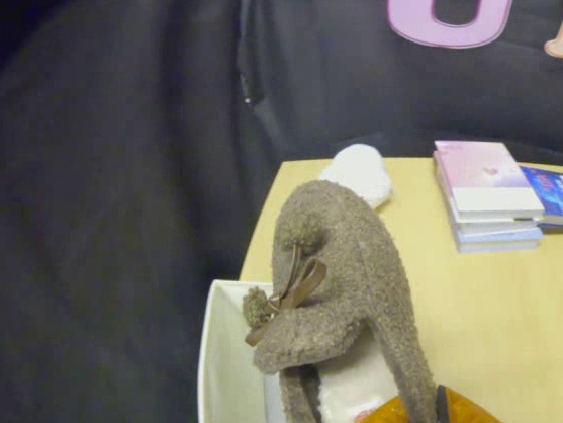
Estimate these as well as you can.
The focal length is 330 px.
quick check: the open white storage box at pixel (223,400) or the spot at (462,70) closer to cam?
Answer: open white storage box at pixel (223,400)
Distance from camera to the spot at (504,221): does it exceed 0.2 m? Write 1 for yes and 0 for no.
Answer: 1
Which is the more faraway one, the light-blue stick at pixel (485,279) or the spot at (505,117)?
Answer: no light-blue stick visible
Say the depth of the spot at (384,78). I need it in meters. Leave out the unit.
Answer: 0.783
